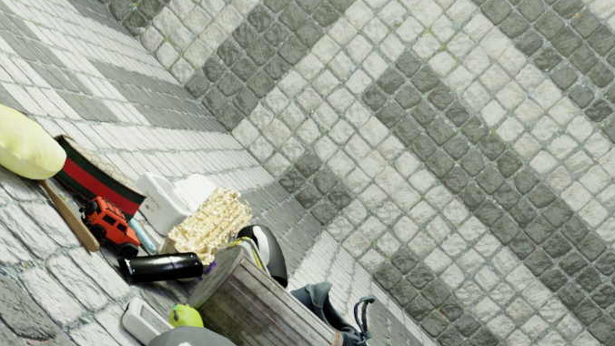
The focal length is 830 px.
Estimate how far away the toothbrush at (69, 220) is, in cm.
110.0
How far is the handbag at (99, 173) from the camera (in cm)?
124.9
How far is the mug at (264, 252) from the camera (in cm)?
130.9
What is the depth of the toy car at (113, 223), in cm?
113.5
